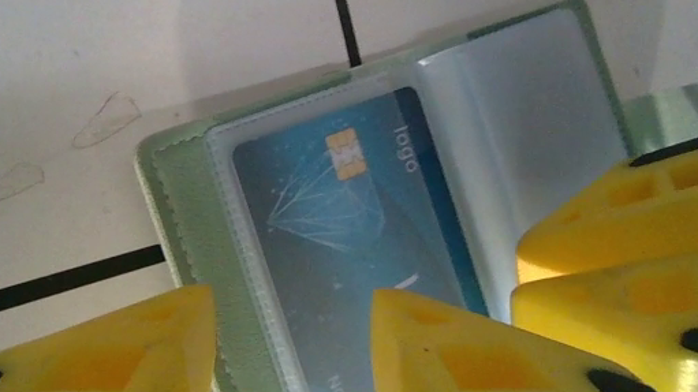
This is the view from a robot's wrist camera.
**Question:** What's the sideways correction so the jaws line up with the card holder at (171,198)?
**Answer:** Should be 0.025 m left.

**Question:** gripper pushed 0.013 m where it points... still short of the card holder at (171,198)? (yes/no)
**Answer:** yes

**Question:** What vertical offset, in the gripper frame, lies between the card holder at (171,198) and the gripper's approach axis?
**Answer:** Around 0.007 m up, I think.

